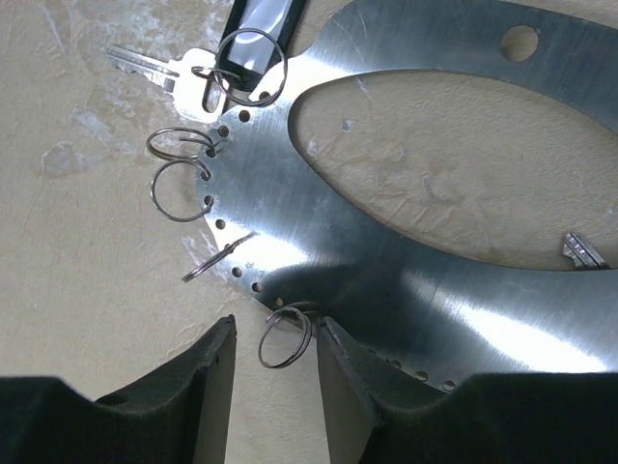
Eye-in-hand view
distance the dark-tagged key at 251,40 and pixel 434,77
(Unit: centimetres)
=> 6.0 cm
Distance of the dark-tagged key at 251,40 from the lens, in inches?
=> 5.4 in
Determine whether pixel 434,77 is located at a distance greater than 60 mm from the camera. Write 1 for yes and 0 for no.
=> 1
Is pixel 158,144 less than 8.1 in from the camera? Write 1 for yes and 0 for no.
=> 1
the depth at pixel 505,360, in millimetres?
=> 140 mm
